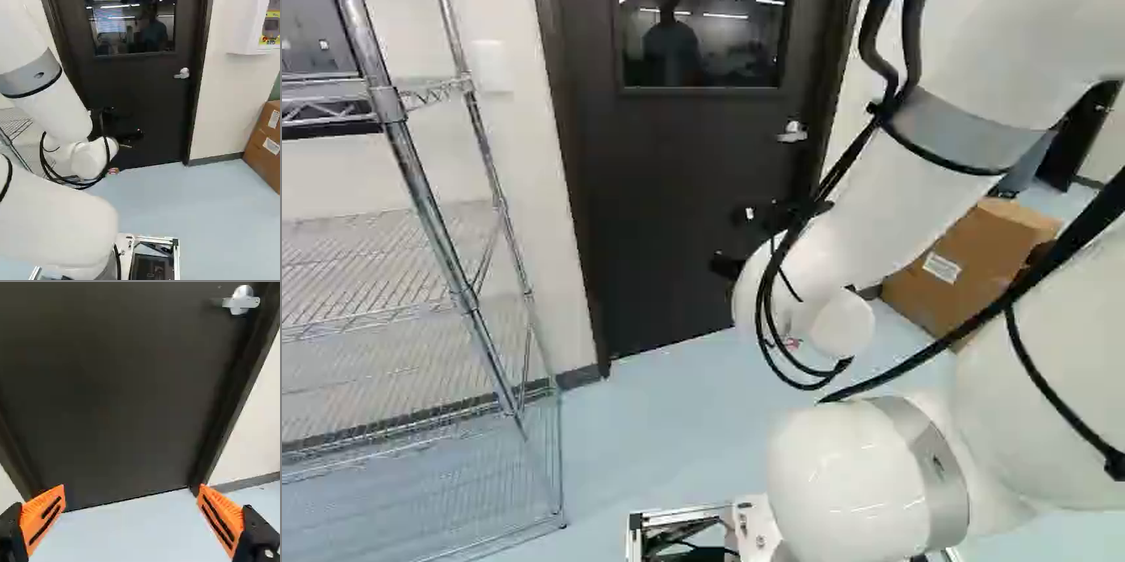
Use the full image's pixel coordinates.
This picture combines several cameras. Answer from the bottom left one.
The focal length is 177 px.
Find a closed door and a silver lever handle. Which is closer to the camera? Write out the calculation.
Closed door: at (100, 383), depth ≈ 65.0 cm
Silver lever handle: at (241, 300), depth ≈ 50.4 cm
Compare the depths: 50.4 < 65.0
Answer: silver lever handle
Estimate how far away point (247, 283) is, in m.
0.539
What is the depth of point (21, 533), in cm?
11.7
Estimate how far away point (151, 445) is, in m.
0.894
